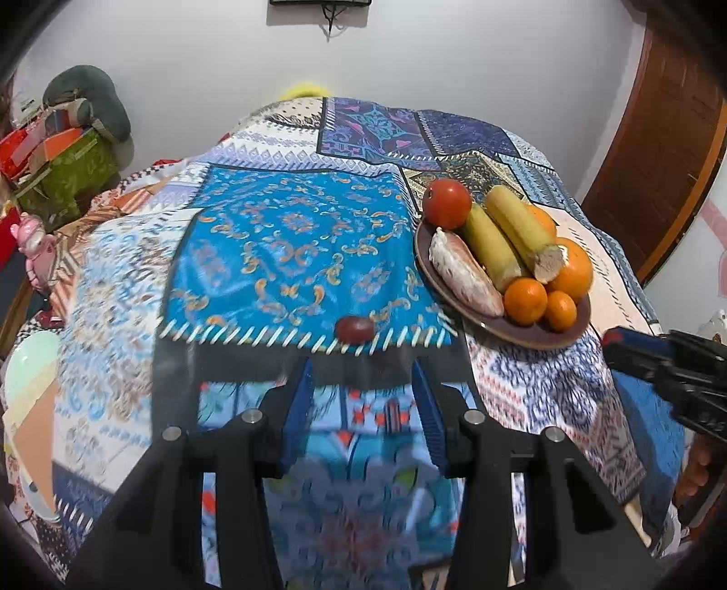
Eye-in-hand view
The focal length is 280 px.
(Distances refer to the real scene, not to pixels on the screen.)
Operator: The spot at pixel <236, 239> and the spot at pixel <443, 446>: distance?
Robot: Just about 8.0 inches.
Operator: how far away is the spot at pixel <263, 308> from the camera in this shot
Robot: I'd estimate 7.4 inches.
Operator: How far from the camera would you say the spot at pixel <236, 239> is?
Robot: About 8.0 inches from the camera.
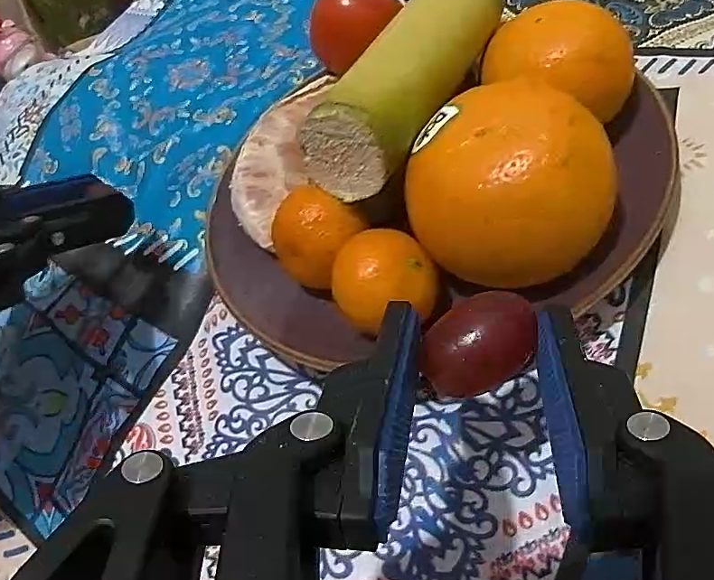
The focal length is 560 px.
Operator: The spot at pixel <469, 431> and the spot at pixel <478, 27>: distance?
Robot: Just about 5.8 inches.
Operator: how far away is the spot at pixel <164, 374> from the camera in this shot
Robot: I'd estimate 9.0 inches.
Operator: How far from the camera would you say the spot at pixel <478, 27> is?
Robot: About 7.6 inches from the camera.
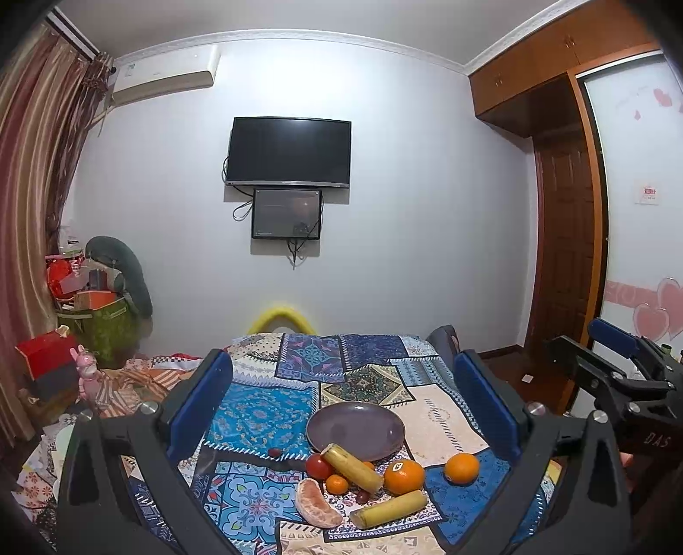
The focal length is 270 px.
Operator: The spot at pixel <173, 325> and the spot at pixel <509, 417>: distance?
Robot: Just about 71.6 inches.
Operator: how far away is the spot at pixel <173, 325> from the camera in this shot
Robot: I'd estimate 57.4 inches.
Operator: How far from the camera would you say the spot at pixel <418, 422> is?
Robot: About 19.8 inches from the camera.
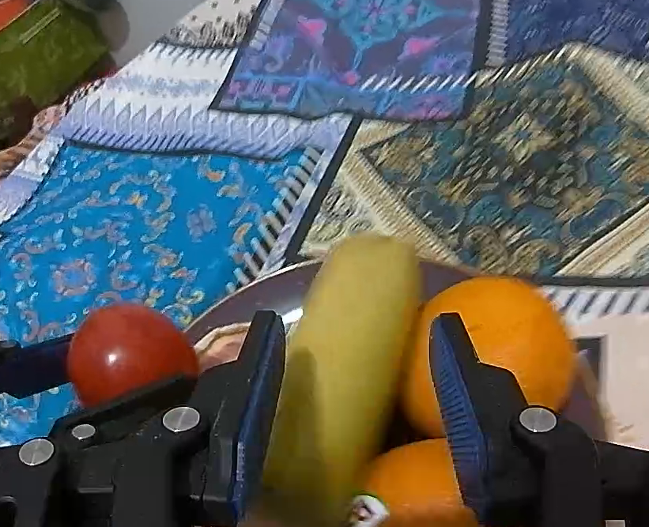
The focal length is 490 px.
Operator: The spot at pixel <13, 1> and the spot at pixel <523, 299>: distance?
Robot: Just about 60.8 inches.
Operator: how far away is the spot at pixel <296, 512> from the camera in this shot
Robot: I'd estimate 4.7 inches.
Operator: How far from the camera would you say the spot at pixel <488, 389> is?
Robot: About 3.3 inches from the camera.
